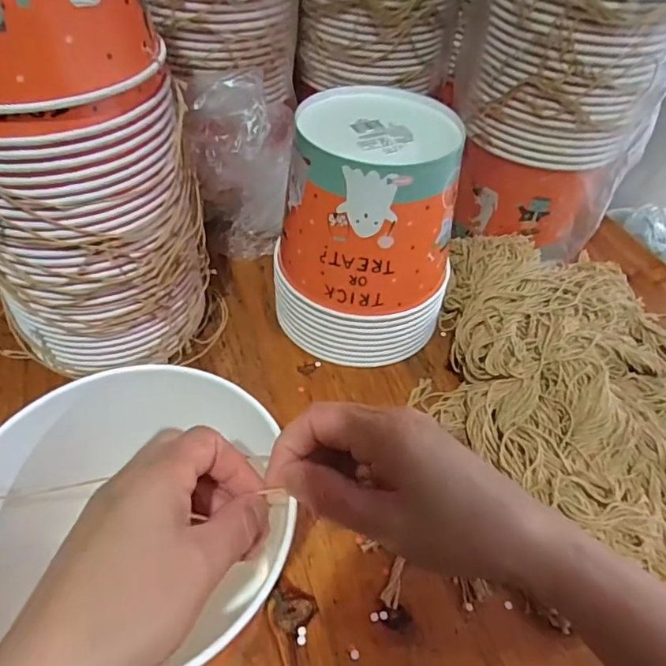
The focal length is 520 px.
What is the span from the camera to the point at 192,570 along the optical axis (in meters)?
0.198

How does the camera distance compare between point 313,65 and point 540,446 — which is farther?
point 313,65

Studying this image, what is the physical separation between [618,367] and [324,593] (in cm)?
32.4

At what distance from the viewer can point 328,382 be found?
47.5 centimetres

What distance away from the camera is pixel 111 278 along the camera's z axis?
1.258ft

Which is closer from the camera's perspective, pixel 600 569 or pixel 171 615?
pixel 171 615

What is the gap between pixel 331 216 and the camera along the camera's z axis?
39.1 centimetres

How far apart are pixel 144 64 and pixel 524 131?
341 mm

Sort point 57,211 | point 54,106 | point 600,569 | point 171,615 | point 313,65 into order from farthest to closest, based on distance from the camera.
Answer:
point 313,65 → point 57,211 → point 54,106 → point 600,569 → point 171,615

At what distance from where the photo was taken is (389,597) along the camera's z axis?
35.3cm

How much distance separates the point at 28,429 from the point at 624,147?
0.540 m

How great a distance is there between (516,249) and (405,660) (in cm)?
38.8

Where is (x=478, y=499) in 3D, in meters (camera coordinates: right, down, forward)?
(0.062, 0.071, 0.222)

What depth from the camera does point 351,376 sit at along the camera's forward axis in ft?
1.564

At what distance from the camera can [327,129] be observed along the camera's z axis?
0.395 meters

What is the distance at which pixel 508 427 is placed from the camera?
1.356ft

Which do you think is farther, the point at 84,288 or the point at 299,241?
the point at 299,241

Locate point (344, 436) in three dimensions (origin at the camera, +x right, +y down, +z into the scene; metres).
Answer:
(0.005, 0.048, 0.241)

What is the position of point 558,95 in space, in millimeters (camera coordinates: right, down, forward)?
(197, -208, 456)

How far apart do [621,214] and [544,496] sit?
45.45 inches

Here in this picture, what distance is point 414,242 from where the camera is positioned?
0.405 m

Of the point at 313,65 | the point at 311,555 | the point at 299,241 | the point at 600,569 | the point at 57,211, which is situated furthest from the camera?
the point at 313,65

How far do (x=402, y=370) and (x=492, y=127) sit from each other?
0.828 feet
